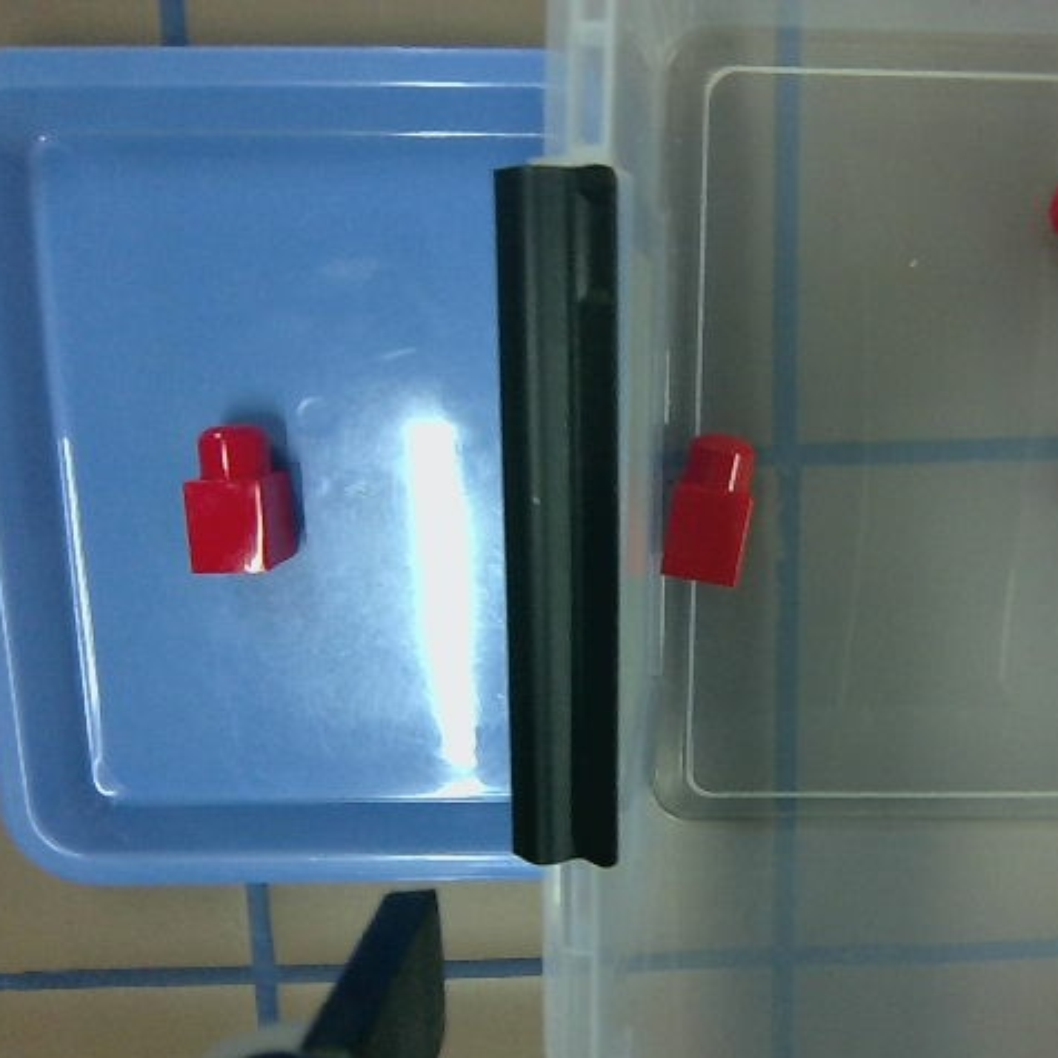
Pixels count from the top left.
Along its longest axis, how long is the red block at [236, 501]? I'd guess 58 millimetres.
